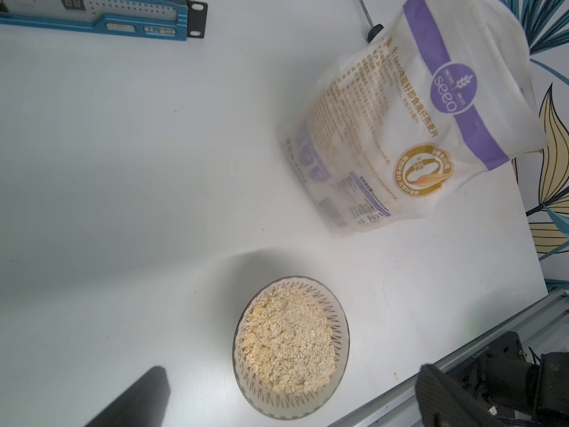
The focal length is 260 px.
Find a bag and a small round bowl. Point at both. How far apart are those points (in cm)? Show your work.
Bag: at (421, 114), depth ≈ 19.1 cm
Small round bowl: at (280, 405), depth ≈ 22.8 cm
Gap in the image plane ≈ 24.9 cm
Depth gap = 22.8 − 19.1 = 3.7 cm
Total distance = √(gap in the image plane² + depth gap²) = √(24.9² + 3.7²) = 25.2 cm
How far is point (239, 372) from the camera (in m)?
0.217
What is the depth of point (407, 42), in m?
0.185
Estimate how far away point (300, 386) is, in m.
0.244
